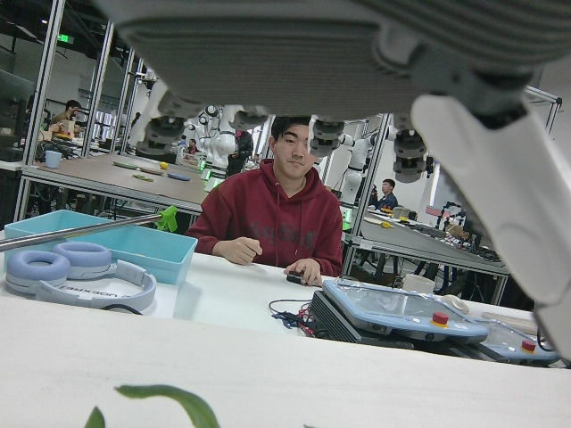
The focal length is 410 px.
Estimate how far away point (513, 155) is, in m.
0.080
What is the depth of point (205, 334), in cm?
54.8
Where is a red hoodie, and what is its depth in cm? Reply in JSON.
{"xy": [294, 227], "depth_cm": 145.9}
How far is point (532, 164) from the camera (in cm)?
7.9
